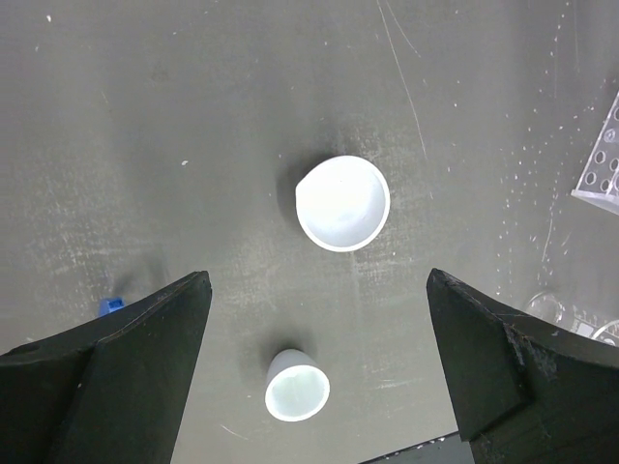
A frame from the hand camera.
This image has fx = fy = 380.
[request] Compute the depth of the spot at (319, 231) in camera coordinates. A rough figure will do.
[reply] Approximately 26 cm.
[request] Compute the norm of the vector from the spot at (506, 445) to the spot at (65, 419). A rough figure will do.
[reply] Approximately 9 cm.
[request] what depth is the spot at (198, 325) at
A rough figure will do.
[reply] Approximately 14 cm.
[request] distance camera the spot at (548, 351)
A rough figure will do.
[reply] Approximately 7 cm.
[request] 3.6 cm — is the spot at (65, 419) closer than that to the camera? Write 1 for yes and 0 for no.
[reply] 0
